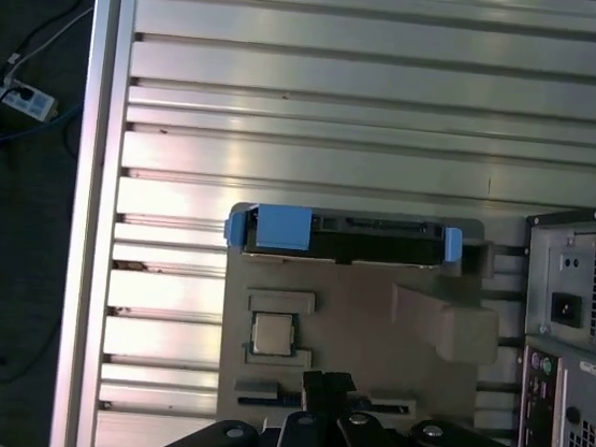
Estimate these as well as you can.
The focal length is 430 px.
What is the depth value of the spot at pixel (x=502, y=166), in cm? approx. 37.5 cm
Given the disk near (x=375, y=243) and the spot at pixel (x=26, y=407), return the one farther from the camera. the spot at pixel (x=26, y=407)
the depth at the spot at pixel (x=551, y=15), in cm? approx. 38.3 cm
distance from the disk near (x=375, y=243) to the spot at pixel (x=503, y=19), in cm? approx. 29.5 cm
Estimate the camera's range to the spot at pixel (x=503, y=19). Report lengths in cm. approx. 38.1 cm
